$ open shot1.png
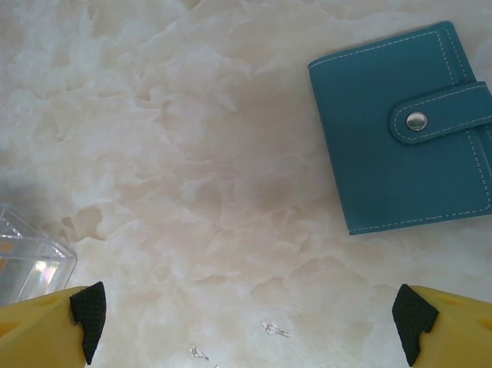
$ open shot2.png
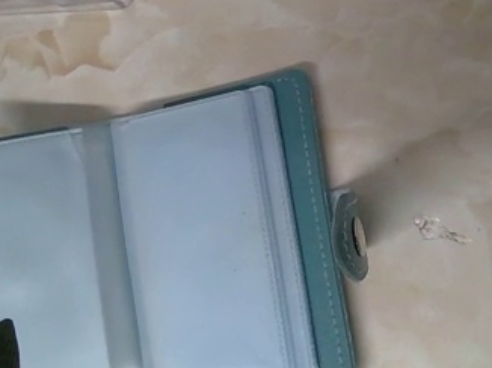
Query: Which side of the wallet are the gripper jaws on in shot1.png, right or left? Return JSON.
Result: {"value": "left"}
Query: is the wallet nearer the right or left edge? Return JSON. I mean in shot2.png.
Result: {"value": "left"}
